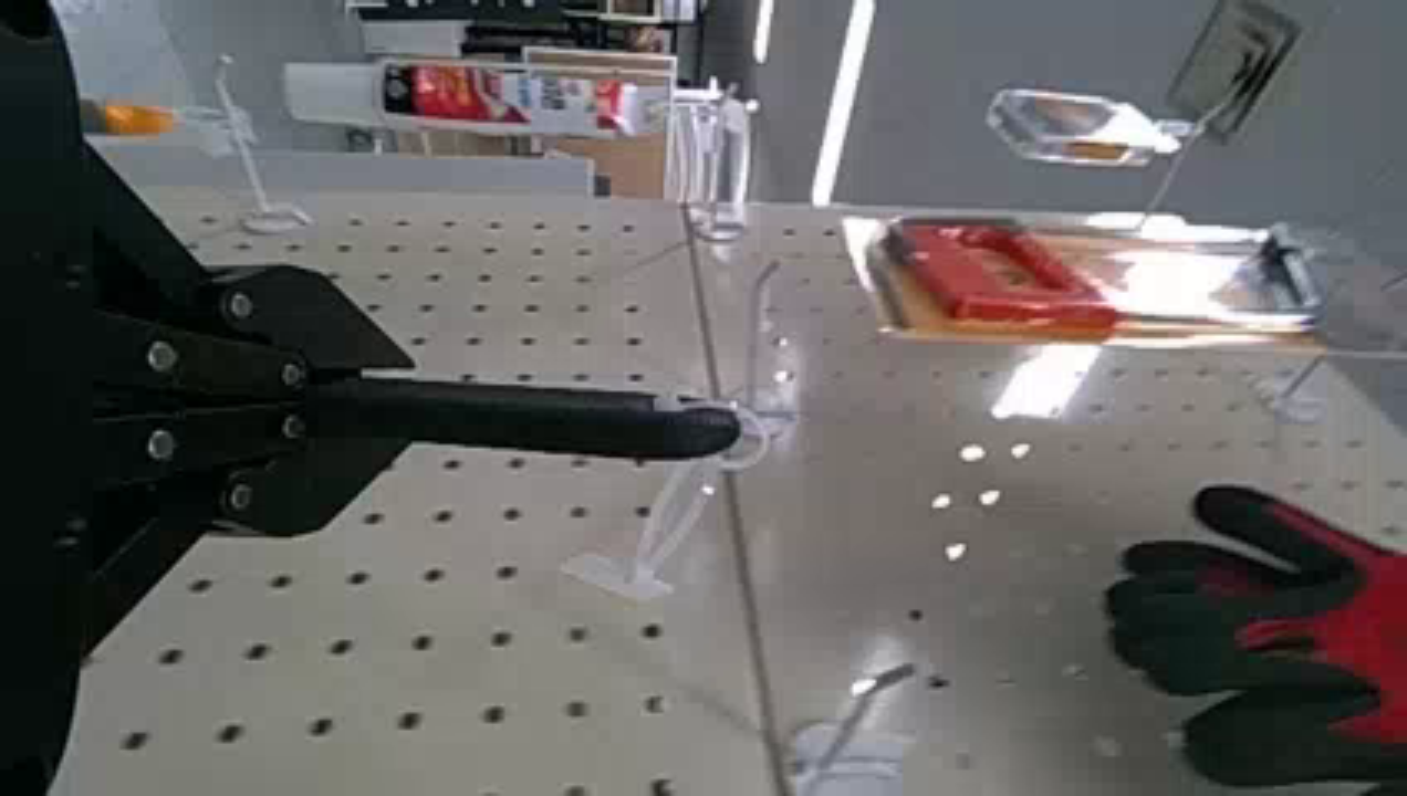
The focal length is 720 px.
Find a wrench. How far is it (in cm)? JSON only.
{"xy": [549, 426], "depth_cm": 11.2}
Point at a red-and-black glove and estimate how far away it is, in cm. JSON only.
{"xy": [1279, 631], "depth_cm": 21.6}
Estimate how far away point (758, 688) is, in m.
0.27
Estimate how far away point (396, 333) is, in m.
0.39
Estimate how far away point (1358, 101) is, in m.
1.31
